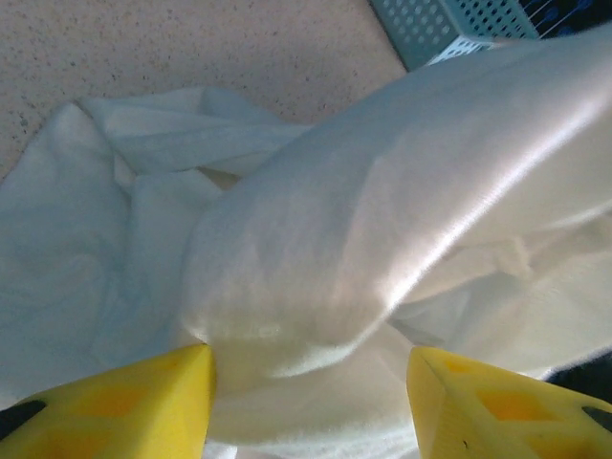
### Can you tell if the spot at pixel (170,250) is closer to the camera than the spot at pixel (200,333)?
Nope

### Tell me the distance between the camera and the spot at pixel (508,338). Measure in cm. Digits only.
12.0

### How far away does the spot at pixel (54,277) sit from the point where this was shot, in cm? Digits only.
22.3

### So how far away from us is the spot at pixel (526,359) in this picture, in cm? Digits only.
12.1

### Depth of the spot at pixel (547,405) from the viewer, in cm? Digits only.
6.4

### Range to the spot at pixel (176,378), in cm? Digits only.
7.2

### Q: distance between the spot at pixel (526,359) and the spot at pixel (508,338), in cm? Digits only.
0.9

